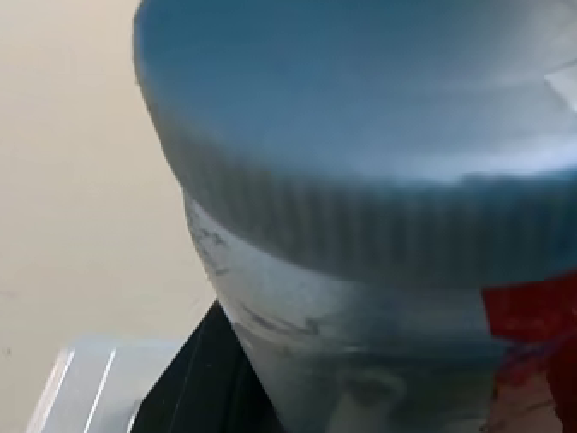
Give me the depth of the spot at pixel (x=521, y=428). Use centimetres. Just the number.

6.9

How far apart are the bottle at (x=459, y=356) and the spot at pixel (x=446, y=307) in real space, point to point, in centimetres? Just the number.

0.7

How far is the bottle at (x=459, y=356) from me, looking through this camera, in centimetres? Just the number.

5.9

